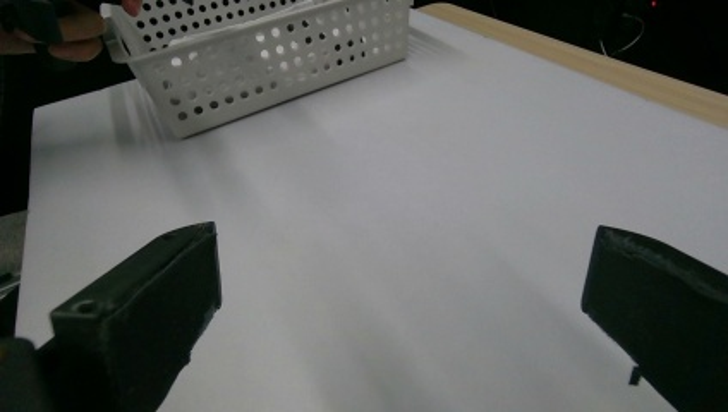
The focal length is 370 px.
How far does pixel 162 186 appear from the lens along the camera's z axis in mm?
311

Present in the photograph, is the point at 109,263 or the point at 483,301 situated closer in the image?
the point at 483,301

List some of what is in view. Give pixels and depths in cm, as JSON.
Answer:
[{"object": "basket", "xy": [284, 52], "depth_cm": 35.3}]

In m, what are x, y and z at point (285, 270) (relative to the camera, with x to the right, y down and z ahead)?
(-0.049, 0.041, 0.238)

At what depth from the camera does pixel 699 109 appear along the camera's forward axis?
34.8 cm

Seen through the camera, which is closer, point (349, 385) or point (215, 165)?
point (349, 385)

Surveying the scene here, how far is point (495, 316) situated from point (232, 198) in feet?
0.678

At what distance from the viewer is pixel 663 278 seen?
0.069 m

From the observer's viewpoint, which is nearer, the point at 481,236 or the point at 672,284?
the point at 672,284

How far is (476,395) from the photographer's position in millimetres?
173

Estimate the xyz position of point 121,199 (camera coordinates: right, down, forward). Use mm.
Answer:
(-199, -5, 305)

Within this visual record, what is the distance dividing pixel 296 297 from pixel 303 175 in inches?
4.39

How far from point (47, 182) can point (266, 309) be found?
0.873 ft

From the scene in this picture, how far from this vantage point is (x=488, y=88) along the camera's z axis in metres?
0.371

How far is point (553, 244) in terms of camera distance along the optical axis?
0.226 metres

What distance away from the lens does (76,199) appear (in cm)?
31.1

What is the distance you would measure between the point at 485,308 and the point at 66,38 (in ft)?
1.171

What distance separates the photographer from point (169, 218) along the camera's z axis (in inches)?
11.14
